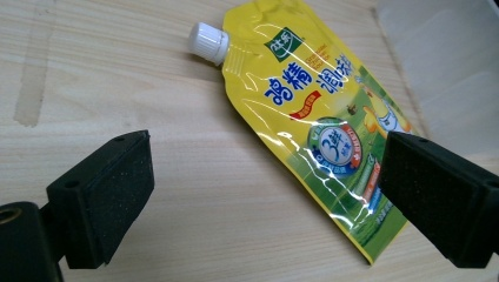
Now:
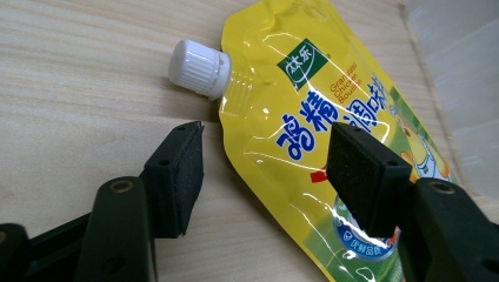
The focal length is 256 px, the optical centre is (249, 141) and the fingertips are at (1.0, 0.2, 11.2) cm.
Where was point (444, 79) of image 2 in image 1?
[408, 62]
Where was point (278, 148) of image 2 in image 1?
[265, 98]
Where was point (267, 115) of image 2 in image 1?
[257, 76]
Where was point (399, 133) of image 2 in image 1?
[362, 93]
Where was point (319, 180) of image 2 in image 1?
[295, 119]
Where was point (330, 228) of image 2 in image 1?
[306, 152]
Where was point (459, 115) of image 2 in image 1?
[422, 90]
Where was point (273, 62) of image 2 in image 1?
[261, 43]
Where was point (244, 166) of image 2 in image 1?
[241, 107]
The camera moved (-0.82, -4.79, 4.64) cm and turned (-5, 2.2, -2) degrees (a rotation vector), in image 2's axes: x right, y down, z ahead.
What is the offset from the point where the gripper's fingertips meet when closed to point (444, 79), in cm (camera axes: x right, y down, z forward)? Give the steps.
In image 1: (408, 62)
Lens distortion: small
Corrected for the turn = (408, 62) rotated by (5, -2.2, 2) degrees = (402, 45)
Shift in x = 402 - 444 = -42 px
Pixels from centre = 402 - 249 = 153 px
Depth = (focal length · move right - pixels from centre · move ahead) / shift = (256 · (-0.82) - 153 · 4.64) / (-42) = (-209.92 - 709.92) / (-42) = -919.84 / (-42) = 21.9 cm
Right of the camera ≈ 16.9 cm
Down from the camera ≈ -5.4 cm
From the fingertips = (right, down, depth) - fingertips = (16.9, -5.4, 21.9) - (1.0, 0.2, 11.2) = (15.9, -5.6, 10.7) cm
Between the fingers? no
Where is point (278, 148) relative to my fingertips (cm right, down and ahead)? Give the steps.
In image 1: (265, 98)
Lens distortion: small
Corrected for the turn = (265, 98) rotated by (5, -2.2, 2) degrees = (257, 75)
Shift in y = 75 - 148 = -73 px
Pixels from centre = 75 - 141 = -66 px
Depth = (focal length · move down - pixels from centre · move ahead) / shift = (256 · (-4.79) - (-66) · 4.64) / (-73) = (-1226.24 - (-306.24)) / (-73) = -920 / (-73) = 12.6 cm
Right of the camera = (x - centre x) · depth / focal length = (278 - 249) · 12.6 / 256 = 1.4 cm
Down from the camera = (y - centre y) · depth / focal length = (148 - 141) · 12.6 / 256 = 0.3 cm
From the fingertips = (right, down, depth) - fingertips = (1.4, 0.3, 12.6) - (1.0, 0.2, 11.2) = (0.4, 0.1, 1.4) cm
Between the fingers? maybe
